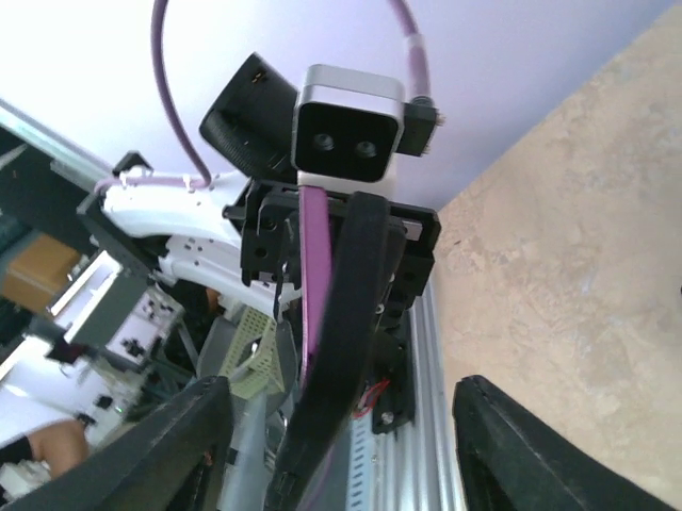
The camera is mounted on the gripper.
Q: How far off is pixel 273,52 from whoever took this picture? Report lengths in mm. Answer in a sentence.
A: Measured from the camera, pixel 273,52 is 643 millimetres away.
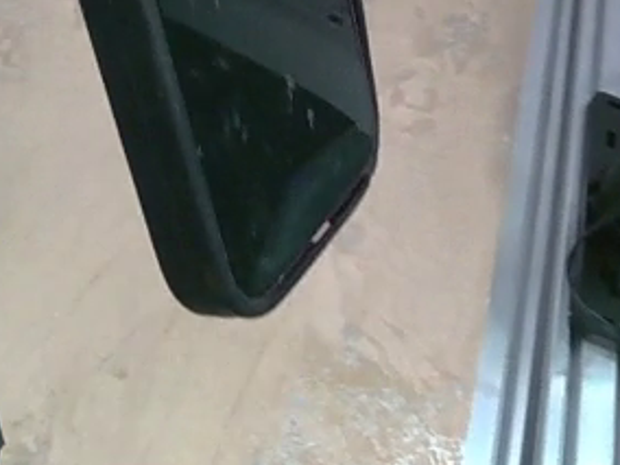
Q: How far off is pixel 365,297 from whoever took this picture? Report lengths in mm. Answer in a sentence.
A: Measured from the camera, pixel 365,297 is 473 millimetres away.
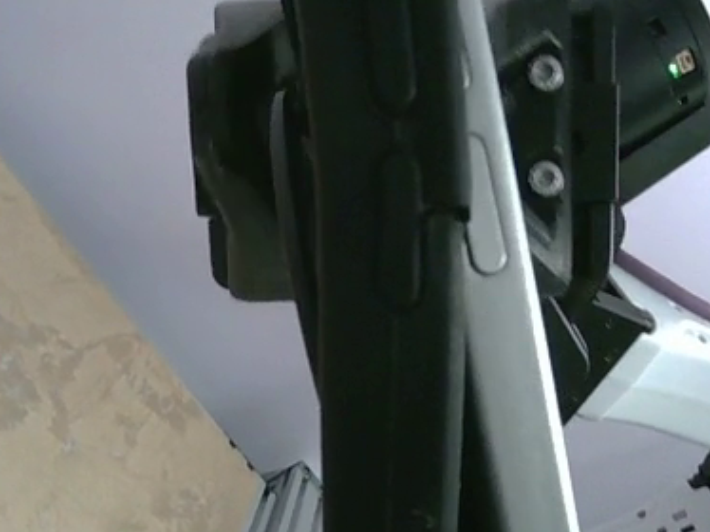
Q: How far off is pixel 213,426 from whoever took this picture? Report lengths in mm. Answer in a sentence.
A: Measured from the camera, pixel 213,426 is 684 millimetres away.
